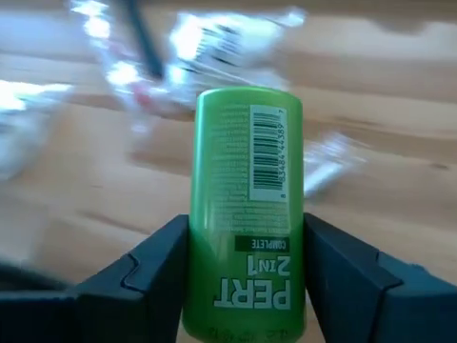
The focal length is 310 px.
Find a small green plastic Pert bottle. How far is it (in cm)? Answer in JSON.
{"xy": [244, 306], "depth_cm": 8.4}
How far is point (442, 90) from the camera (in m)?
0.210
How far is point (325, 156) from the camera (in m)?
0.207
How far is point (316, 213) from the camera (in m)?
0.194
